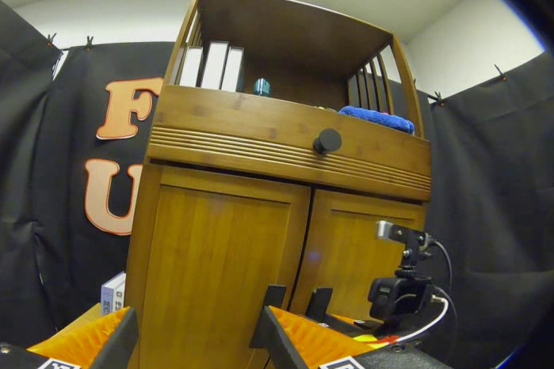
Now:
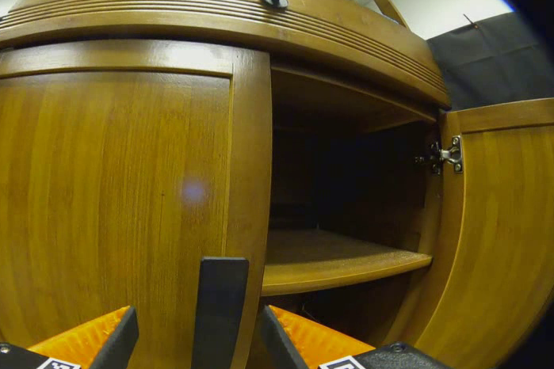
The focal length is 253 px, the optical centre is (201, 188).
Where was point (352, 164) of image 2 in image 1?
hidden
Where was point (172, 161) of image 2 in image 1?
[259, 244]
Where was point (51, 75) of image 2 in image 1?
[200, 194]
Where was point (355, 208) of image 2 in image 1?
hidden
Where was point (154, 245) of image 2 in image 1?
[246, 279]
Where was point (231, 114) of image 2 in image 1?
[287, 225]
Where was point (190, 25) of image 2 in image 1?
[274, 174]
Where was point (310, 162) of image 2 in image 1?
hidden
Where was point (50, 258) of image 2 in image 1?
[193, 283]
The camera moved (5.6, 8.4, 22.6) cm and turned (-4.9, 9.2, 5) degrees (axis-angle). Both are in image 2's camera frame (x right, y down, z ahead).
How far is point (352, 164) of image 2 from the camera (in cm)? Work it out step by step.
Match in image 1: hidden, so can't triangulate
Estimated depth ~ 42.5 cm
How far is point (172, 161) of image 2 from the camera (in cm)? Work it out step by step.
Match in image 1: (259, 244)
Lens distortion: too large to triangulate
Estimated depth ~ 17.8 cm
